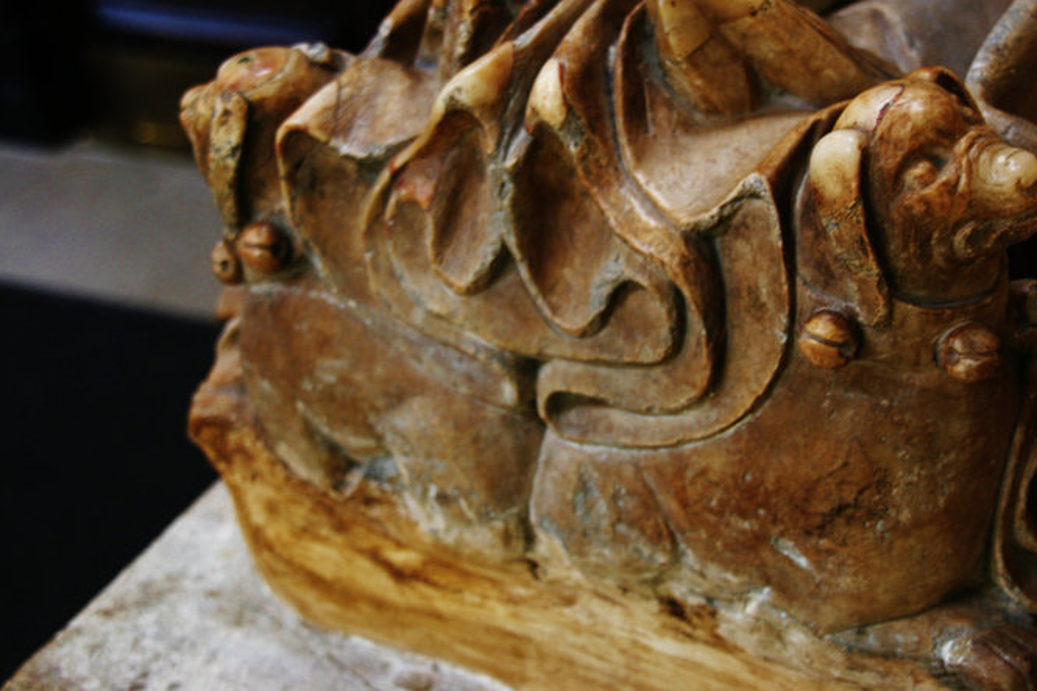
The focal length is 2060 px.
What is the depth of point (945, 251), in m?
0.976
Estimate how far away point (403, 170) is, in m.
1.116
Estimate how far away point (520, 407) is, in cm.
115.3
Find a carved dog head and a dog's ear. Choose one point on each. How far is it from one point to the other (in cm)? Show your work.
Carved dog head: pixel (927, 187), depth ≈ 96.3 cm
Dog's ear: pixel (847, 220), depth ≈ 97.3 cm
Offset across the image ≈ 3.9 cm
Depth offset = 97.3 - 96.3 = 1.0 cm
Total distance = √(offset across the image² + depth offset²) = √(3.9² + 1.0²) = 4.0 cm
